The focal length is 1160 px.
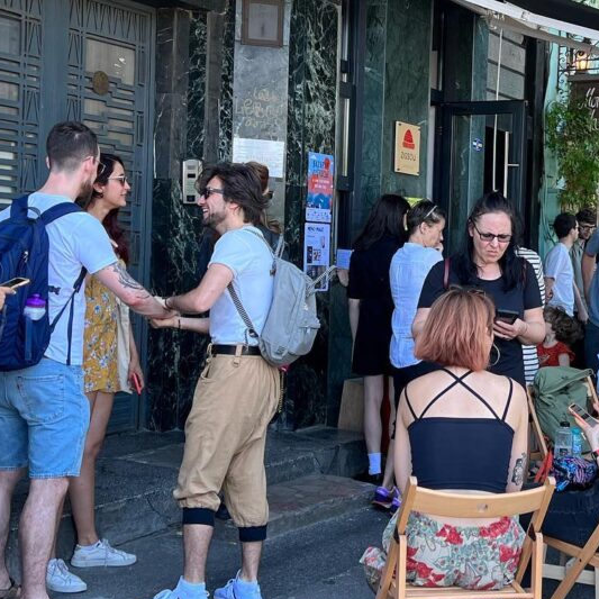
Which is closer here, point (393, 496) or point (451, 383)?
point (451, 383)

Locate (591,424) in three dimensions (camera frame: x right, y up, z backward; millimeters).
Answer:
(1196, -513, -4671)

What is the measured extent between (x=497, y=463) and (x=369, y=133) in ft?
16.9

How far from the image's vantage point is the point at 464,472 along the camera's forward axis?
3985 mm

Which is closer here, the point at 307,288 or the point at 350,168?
the point at 307,288

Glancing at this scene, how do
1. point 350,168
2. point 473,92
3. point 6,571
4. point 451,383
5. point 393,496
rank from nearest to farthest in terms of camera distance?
point 451,383 → point 6,571 → point 393,496 → point 350,168 → point 473,92

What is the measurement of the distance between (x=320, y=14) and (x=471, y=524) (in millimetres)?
5137

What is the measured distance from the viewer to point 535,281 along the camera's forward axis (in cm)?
553

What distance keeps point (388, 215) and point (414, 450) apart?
10.9ft

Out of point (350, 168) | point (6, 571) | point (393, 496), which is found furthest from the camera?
point (350, 168)

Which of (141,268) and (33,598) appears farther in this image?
(141,268)

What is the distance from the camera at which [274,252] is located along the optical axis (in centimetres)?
526

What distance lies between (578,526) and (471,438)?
847mm

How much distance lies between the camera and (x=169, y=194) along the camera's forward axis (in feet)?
24.8

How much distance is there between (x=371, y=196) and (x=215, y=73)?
170cm

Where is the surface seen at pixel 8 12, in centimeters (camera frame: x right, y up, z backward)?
(-162, 160, -660)

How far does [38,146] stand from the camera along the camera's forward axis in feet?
22.4

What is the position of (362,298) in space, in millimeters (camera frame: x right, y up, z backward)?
(397, 7, -7277)

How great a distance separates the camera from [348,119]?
8712 millimetres

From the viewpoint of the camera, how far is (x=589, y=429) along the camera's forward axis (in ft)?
14.9

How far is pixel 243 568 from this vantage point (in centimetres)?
499

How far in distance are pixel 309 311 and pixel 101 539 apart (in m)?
1.65

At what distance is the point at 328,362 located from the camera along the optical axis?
27.7ft
